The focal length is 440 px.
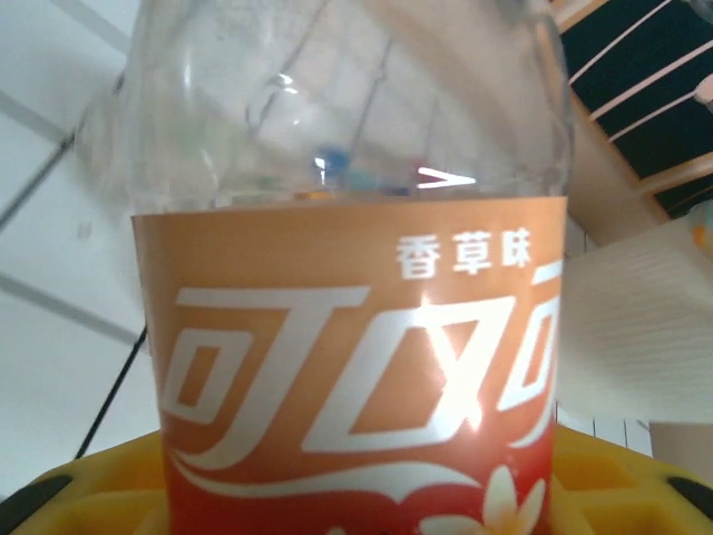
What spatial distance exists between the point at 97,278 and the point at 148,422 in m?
0.097

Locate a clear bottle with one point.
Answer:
(357, 334)

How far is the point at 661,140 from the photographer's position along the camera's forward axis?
2.187 feet

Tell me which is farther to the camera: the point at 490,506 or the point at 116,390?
the point at 116,390

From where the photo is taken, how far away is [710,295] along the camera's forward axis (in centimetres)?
41.6

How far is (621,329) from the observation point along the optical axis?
0.482 metres

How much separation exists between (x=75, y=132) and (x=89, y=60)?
2.44 inches

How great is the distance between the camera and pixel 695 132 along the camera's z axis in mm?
642

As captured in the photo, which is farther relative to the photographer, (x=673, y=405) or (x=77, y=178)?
(x=673, y=405)

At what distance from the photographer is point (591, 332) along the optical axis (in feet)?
1.673

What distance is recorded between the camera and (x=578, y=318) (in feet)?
1.723

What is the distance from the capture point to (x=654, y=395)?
0.473m

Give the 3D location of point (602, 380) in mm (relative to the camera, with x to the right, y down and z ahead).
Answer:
(288, 128, 508)

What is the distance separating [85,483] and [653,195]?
0.898 meters

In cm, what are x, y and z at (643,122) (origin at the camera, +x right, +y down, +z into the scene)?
(42.9, -22.0, 64.8)

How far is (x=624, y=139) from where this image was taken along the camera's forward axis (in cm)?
67.9
